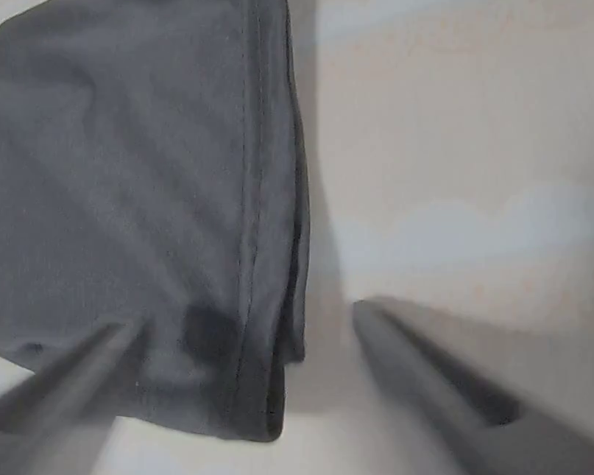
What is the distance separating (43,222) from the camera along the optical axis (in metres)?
0.172

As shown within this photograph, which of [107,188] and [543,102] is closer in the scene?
[543,102]

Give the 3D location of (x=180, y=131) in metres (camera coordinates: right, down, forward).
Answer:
(-0.047, -0.042, 0.147)

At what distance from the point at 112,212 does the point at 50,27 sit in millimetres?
145

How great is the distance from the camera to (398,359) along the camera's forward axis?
102mm

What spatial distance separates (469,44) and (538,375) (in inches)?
3.50

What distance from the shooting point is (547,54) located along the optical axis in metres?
0.089

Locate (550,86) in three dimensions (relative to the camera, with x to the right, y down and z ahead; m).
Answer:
(0.070, -0.035, 0.089)

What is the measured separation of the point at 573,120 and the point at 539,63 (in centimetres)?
1.9

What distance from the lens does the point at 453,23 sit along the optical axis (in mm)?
101

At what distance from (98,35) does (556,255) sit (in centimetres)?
21.9

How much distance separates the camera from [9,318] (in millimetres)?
170

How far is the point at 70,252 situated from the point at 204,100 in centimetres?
9.5

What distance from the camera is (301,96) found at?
4.76 inches

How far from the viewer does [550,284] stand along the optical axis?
8.7 cm

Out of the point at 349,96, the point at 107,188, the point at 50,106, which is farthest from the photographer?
the point at 50,106

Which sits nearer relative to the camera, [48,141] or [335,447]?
[335,447]

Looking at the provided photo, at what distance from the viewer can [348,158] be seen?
0.112 metres

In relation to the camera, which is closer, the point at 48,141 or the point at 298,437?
the point at 298,437

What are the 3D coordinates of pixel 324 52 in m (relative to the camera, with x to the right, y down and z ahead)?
(0.011, -0.061, 0.119)

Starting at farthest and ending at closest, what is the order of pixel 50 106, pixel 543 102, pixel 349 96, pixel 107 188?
1. pixel 50 106
2. pixel 107 188
3. pixel 349 96
4. pixel 543 102

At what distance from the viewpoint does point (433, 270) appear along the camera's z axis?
0.324 ft

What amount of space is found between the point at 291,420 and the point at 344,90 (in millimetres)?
98
